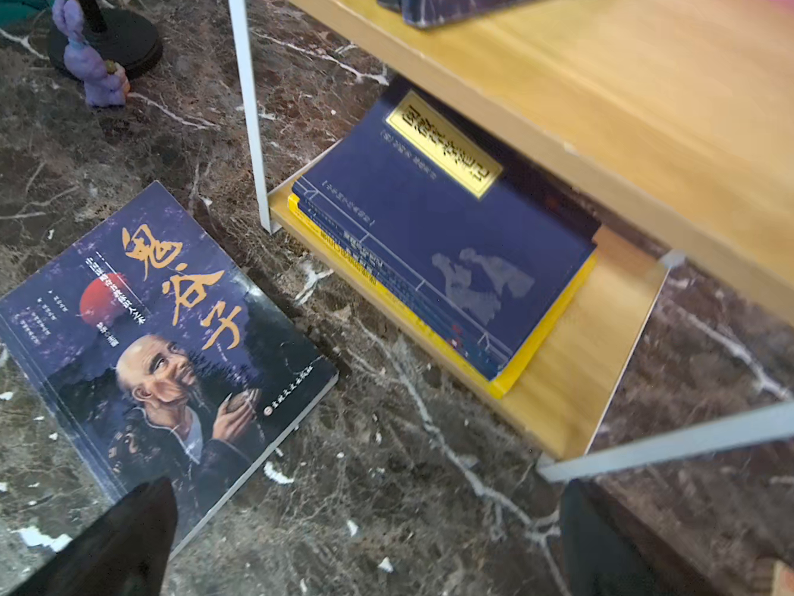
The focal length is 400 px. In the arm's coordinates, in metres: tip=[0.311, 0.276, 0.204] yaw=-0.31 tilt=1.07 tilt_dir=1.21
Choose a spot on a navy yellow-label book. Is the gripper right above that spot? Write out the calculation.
Navy yellow-label book: pixel (442, 240)
Going straight down, the gripper lands at: (329, 547)
Error right in the image ≈ 0.067 m
Error up in the image ≈ 0.165 m
Image right, in the arm's axes = (cos(yaw), sin(yaw)) = (cos(-0.31), sin(-0.31)) = (0.952, -0.305)
Image up, in the arm's axes = (-sin(yaw), cos(yaw)) = (0.305, 0.952)
Move = error right × image right + error up × image up = 0.067 × (0.952, -0.305) + 0.165 × (0.305, 0.952) = (0.114, 0.137) m
Goal = tip + move = (0.311, 0.276) + (0.114, 0.137) = (0.425, 0.413) m
Length of the move = √(0.114² + 0.137²) = 0.178 m
Lined up (within 0.02 m)? 0.178 ≥ 0.02, so no
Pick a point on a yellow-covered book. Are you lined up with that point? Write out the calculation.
Yellow-covered book: pixel (537, 333)
Going straight down, the gripper lands at: (329, 547)
Error right in the image ≈ 0.135 m
Error up in the image ≈ 0.115 m
Image right, in the arm's axes = (cos(yaw), sin(yaw)) = (cos(-0.31), sin(-0.31)) = (0.952, -0.305)
Image up, in the arm's axes = (-sin(yaw), cos(yaw)) = (0.305, 0.952)
Move = error right × image right + error up × image up = 0.135 × (0.952, -0.305) + 0.115 × (0.305, 0.952) = (0.164, 0.068) m
Goal = tip + move = (0.311, 0.276) + (0.164, 0.068) = (0.475, 0.344) m
Length of the move = √(0.164² + 0.068²) = 0.178 m
Lined up (within 0.02 m)? 0.178 ≥ 0.02, so no
